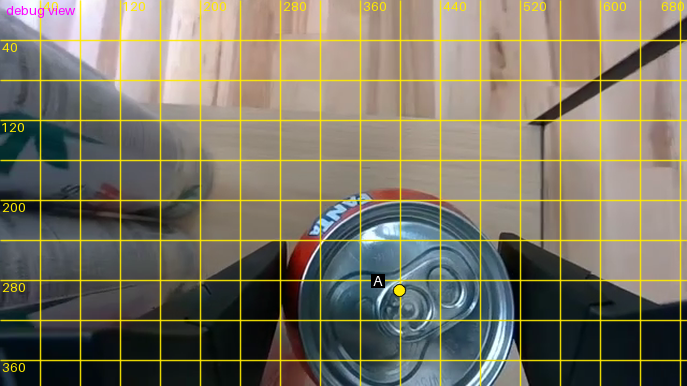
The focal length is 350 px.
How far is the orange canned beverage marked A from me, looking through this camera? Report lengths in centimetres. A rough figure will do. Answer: 9 cm
